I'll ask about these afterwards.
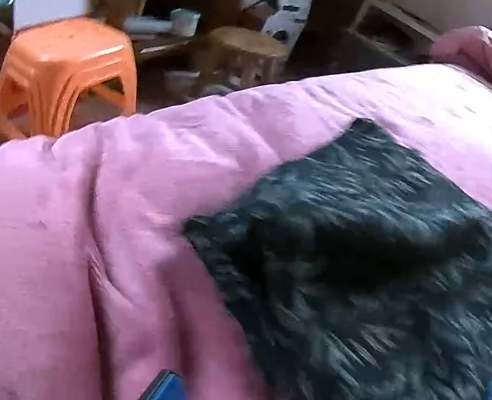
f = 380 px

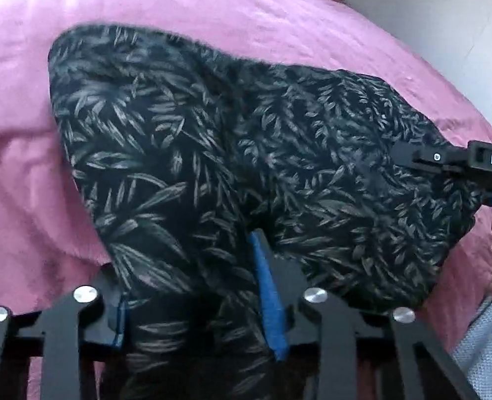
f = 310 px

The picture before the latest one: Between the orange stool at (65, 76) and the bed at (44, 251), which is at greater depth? The orange stool is the farther one.
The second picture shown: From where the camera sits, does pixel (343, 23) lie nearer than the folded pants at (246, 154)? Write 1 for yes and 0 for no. 0
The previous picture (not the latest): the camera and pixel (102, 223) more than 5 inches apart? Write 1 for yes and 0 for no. 1
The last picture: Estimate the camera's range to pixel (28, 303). The depth is 3.9 inches.
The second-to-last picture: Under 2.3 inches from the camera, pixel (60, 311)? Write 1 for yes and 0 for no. 0
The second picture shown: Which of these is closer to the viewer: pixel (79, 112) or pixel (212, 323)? Pixel (212, 323) is nearer.
